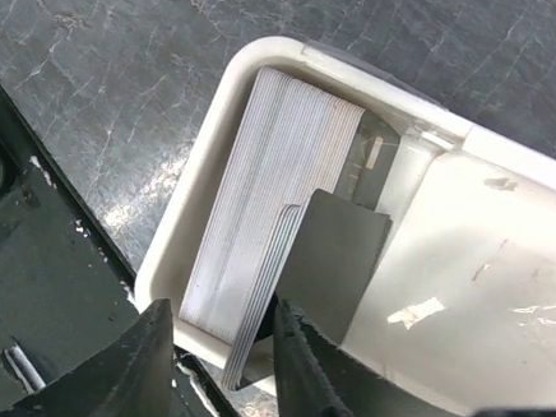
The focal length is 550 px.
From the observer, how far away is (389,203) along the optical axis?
0.715 ft

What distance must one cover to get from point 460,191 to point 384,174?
0.096 ft

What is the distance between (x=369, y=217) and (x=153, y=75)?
108 millimetres

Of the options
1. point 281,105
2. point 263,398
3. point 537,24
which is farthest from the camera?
point 263,398

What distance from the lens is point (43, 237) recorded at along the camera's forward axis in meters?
0.239

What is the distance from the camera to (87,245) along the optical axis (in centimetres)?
23.7

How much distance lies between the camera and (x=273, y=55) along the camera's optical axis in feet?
0.540

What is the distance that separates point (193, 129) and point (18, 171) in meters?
0.083

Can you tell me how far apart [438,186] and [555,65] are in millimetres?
58

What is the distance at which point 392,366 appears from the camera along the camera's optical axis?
0.221 meters

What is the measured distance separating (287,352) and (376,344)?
0.410 feet

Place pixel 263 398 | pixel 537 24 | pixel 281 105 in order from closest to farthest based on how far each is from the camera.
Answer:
pixel 281 105 < pixel 537 24 < pixel 263 398

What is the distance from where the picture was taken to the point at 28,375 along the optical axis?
24.0cm

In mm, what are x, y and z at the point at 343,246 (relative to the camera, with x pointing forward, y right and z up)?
(181, 21, -13)

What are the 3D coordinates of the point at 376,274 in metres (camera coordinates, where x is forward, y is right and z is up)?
(0.220, 0.038, -0.026)

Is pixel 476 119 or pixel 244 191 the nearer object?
pixel 244 191

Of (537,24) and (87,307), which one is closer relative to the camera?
(537,24)

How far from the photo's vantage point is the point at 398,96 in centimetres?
15.9

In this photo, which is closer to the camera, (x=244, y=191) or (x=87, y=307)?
(x=244, y=191)

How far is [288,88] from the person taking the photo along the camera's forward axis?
0.168m

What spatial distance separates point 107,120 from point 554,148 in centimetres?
17.5

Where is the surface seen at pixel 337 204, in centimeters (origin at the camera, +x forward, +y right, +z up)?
(16.3, 1.7, 0.1)

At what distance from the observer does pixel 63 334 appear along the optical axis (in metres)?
0.240
